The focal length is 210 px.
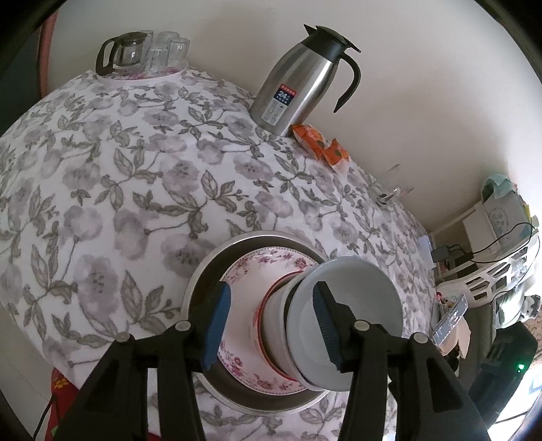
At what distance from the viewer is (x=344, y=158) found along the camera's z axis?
0.454 meters

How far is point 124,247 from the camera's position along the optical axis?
8.02 inches

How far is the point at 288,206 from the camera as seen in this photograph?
352 mm

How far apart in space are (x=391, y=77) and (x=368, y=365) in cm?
62.4

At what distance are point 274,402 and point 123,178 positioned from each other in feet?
1.133

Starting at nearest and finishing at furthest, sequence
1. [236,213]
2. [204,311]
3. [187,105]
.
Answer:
1. [204,311]
2. [236,213]
3. [187,105]

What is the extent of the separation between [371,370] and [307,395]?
0.210 meters

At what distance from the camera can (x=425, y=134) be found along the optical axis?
44.6 centimetres

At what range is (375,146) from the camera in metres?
0.543

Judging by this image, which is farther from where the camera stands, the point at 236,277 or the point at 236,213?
the point at 236,213

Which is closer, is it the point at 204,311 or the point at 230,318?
the point at 204,311

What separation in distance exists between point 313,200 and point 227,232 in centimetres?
19.2

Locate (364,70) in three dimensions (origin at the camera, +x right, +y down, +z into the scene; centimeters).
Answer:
(24.6, -42.5, 37.8)

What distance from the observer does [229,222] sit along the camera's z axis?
28.7cm

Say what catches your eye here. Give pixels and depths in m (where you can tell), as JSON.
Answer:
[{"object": "steel thermos jug", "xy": [298, 81], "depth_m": 0.327}, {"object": "metal tray", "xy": [203, 267], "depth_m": 0.211}, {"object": "red-rimmed bowl", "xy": [264, 315], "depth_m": 0.162}, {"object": "glass pot", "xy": [128, 55]}, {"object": "grey-white bowl", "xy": [352, 305]}, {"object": "pink floral plate", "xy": [244, 281], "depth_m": 0.242}]

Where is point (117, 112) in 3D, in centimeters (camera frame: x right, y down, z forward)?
(-29.3, -23.1, 26.6)

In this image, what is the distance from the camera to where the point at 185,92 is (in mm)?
373

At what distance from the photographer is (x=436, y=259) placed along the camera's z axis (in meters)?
0.515
